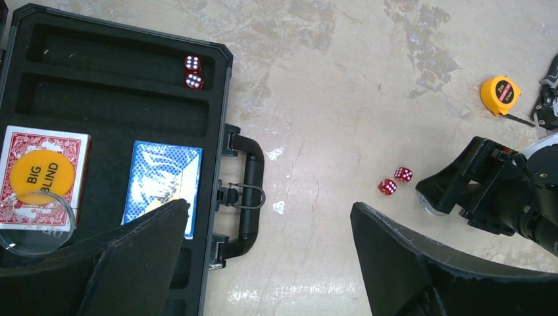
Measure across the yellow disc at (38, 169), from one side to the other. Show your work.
True size ~ 4.0 cm
Edges: (30, 152), (49, 191)
Size in the image = sqrt((49 - 30)**2 + (191 - 152)**2) = 43 px
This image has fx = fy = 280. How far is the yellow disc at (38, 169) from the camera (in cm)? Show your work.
Distance from the camera = focal length * true size / size in the image = 280 * 4.0 / 43 = 26.0 cm
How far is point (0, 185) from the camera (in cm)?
25.0
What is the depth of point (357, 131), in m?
0.411
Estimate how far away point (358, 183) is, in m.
0.404
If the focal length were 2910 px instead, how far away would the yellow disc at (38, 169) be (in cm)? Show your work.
Distance from the camera = focal length * true size / size in the image = 2910 * 4.0 / 43 = 270.7 cm
